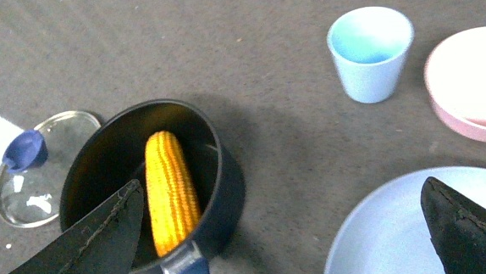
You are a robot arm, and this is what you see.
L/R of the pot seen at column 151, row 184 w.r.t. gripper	left
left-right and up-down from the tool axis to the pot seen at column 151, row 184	left: 0.11 meters and down: 0.17 meters
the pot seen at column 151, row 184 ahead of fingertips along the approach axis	0.19 meters
